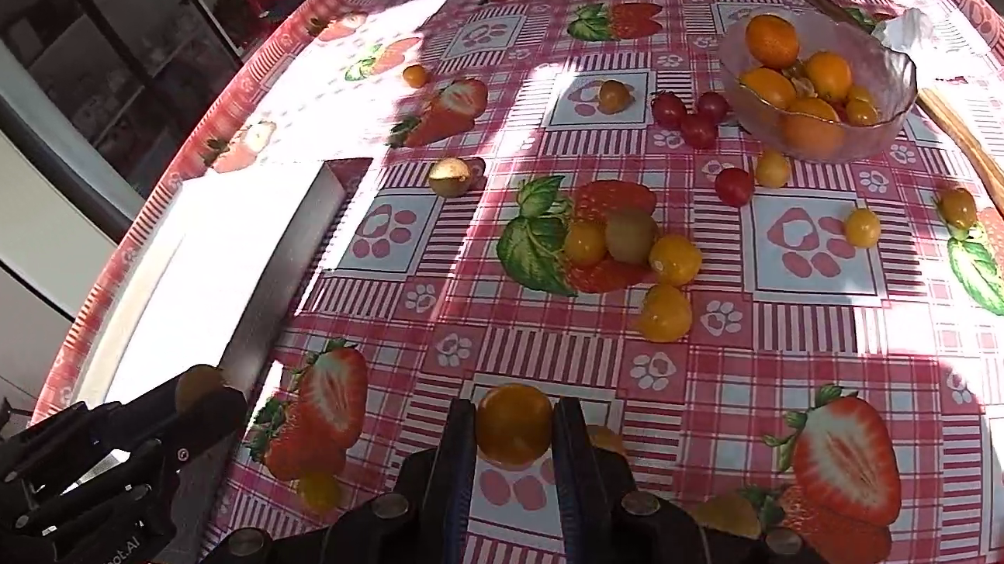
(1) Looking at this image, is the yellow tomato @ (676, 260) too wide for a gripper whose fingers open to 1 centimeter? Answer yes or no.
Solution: Yes.
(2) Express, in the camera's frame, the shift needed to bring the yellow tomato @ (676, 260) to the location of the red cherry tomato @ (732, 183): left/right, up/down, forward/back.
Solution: 3.8 centimeters right, 4.1 centimeters up, 1.5 centimeters forward.
